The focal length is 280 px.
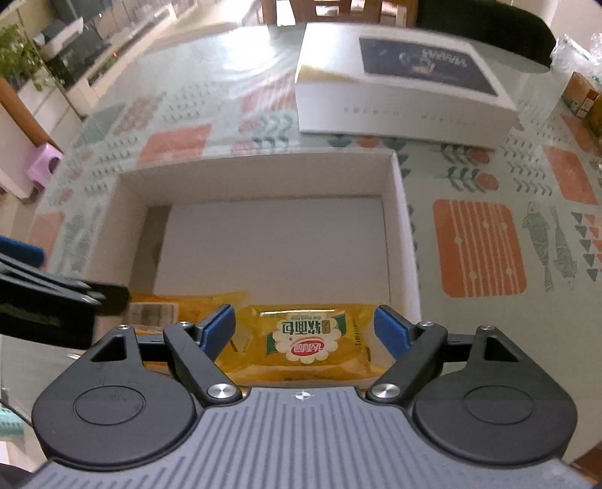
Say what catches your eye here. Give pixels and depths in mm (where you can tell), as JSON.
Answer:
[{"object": "open white box", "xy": [403, 211], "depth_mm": 176}, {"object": "barcode", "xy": [151, 310], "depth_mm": 182}, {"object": "purple stool", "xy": [45, 162]}]

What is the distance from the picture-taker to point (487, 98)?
22.5 centimetres

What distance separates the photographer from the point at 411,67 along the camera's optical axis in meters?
0.249

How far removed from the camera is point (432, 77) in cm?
24.0

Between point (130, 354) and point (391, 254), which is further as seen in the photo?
point (391, 254)

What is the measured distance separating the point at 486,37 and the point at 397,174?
2.237ft

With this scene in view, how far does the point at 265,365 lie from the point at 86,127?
0.545m

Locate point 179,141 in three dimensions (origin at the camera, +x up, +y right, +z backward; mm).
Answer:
(131, -164, -321)

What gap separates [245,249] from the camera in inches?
9.40

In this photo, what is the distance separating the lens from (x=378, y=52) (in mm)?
265

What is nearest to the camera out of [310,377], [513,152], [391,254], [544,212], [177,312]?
[310,377]

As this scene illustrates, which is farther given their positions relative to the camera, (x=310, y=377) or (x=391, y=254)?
(x=391, y=254)

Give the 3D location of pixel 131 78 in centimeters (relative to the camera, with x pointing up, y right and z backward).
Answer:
(35.3, -37.5, -44.0)

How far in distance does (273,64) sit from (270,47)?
0.246 feet

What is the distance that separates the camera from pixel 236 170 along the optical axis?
22.3 centimetres

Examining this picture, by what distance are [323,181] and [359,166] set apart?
35 millimetres

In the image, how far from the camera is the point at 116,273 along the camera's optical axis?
0.708 ft

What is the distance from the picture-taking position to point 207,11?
164.5cm
